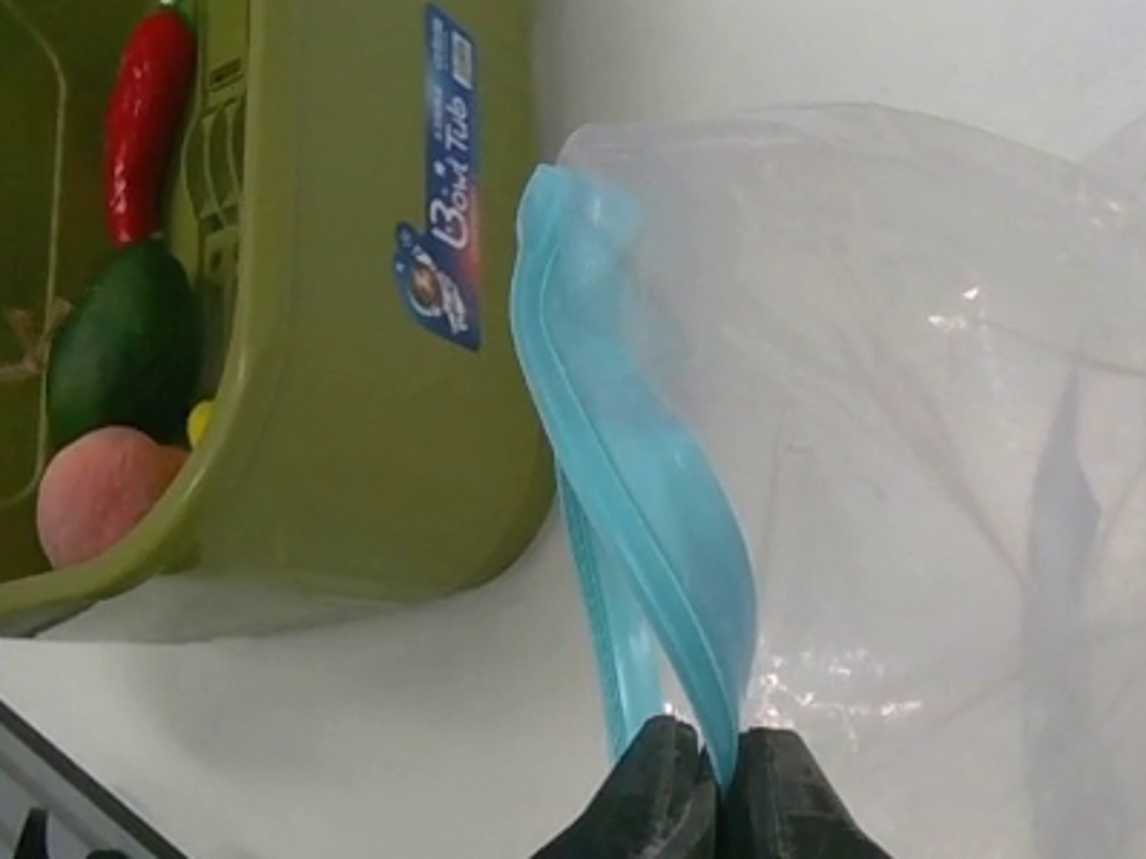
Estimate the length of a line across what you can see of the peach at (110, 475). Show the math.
Real span ~ 5.5 cm
Edges: (42, 544), (148, 439)
Span in pixels = sqrt((148 - 42)**2 + (544 - 439)**2) = 149 px
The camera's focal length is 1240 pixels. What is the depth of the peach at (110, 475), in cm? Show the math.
Distance from the camera = focal length * real span / span in pixels = 1240 * 5.5 / 149 = 45.8 cm
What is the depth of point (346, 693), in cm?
51.5
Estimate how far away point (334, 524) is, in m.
0.377
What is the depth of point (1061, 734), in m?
0.360
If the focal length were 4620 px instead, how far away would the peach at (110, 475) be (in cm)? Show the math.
Distance from the camera = focal length * real span / span in pixels = 4620 * 5.5 / 149 = 170.5 cm
